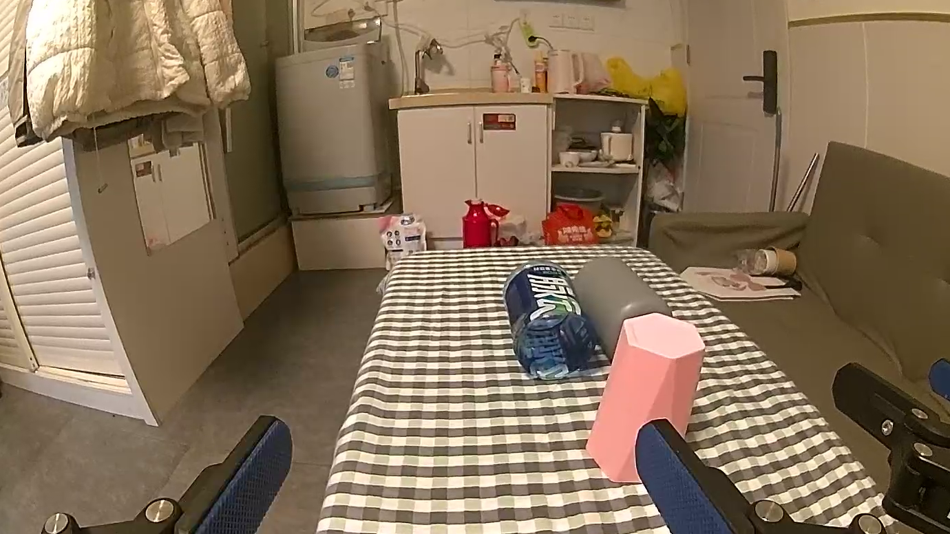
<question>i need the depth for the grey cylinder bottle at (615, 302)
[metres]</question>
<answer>0.349 metres</answer>
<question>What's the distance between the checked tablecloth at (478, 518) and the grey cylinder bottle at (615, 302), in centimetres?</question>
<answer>21.5 centimetres</answer>
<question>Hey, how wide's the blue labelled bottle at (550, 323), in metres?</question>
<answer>0.059 metres</answer>
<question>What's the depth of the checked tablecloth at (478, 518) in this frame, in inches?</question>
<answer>9.0 inches</answer>
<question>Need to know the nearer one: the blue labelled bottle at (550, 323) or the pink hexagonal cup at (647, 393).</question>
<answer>the pink hexagonal cup</answer>
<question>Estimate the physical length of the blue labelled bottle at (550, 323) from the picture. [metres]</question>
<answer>0.111 metres</answer>
